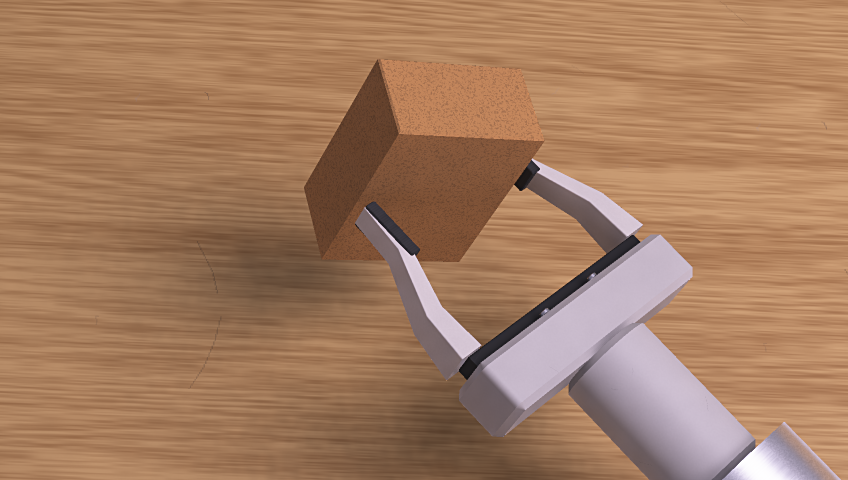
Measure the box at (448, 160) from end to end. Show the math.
Physical size ≈ 9.4 cm
Endpoints: (320, 158), (529, 162)
Size in the image = sqrt((529 - 320)^2 + (162 - 158)^2) = 209 px
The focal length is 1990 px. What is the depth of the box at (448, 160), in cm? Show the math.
Distance = focal length * physical size / size in the image = 1990 * 9.4 / 209 = 89.5 cm
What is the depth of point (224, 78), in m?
1.03
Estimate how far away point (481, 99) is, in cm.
83.6
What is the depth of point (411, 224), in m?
0.87
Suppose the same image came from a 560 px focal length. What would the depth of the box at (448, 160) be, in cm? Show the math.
Distance = focal length * physical size / size in the image = 560 * 9.4 / 209 = 25.2 cm
